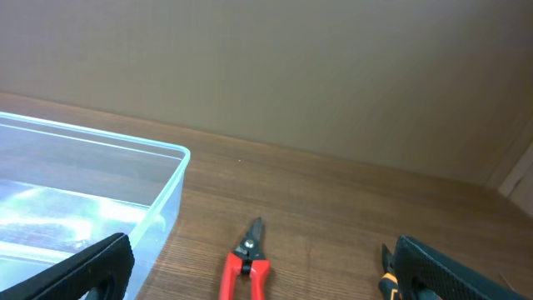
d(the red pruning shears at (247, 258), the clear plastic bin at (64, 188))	11 inches
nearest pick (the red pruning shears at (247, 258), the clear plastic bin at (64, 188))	the red pruning shears
